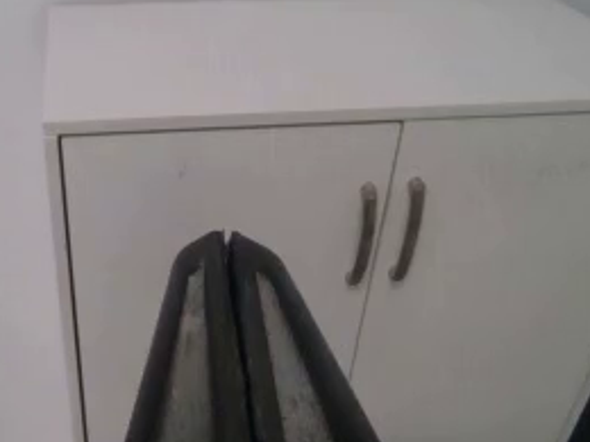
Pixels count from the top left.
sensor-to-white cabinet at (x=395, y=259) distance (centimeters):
73
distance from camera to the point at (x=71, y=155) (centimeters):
57
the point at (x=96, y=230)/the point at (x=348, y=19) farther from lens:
point at (x=348, y=19)
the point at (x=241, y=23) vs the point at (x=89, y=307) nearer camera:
point at (x=89, y=307)
